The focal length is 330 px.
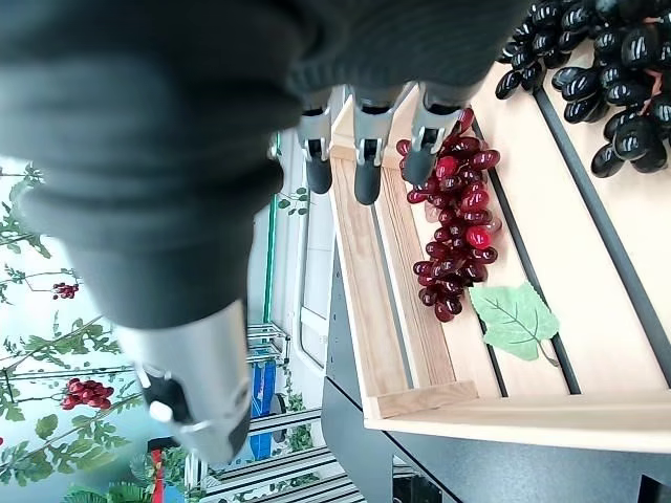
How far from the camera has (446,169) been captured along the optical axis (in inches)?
12.48

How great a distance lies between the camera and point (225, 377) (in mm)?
71

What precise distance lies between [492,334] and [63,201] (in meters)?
0.33

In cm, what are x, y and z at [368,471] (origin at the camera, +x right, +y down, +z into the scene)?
(9.3, 40.2, 65.2)

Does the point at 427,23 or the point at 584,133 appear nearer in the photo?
the point at 427,23

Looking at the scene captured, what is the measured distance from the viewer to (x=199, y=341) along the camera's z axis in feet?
0.21

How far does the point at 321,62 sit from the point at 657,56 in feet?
0.72

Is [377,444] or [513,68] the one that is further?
[377,444]

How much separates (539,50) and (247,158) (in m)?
0.31

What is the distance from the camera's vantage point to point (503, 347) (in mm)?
295

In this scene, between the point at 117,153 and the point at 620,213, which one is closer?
the point at 117,153

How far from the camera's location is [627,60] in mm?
187

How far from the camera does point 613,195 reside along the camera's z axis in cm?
22.4

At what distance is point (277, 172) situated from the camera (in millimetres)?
64

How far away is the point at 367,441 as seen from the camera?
0.66 meters

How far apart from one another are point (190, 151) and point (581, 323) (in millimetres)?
289

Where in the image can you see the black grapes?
(620,74)

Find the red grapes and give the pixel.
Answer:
(456, 225)

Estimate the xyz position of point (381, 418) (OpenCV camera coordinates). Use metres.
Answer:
(0.060, 0.151, 0.330)
